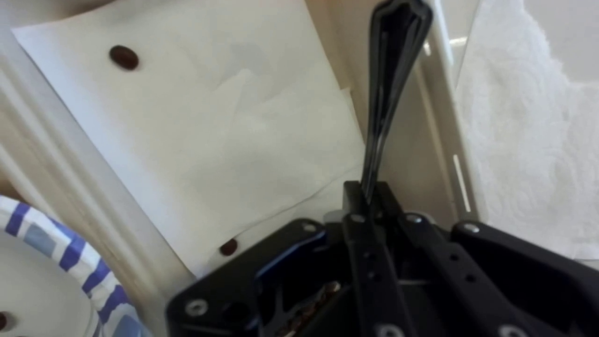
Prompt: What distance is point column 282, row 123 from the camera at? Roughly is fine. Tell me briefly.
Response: Maybe 7 inches.

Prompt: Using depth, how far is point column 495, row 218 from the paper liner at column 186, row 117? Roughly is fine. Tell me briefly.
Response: Around 8 inches, point to point.

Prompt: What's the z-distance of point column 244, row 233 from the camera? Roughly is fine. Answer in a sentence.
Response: It's 8 inches away.

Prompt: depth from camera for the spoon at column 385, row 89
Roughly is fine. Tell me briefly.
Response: Depth: 5 inches.

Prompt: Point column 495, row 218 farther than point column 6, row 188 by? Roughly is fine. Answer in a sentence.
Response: It's 4 inches farther away.

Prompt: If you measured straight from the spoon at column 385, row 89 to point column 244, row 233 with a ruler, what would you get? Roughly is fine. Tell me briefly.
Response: Somewhere around 4 inches.

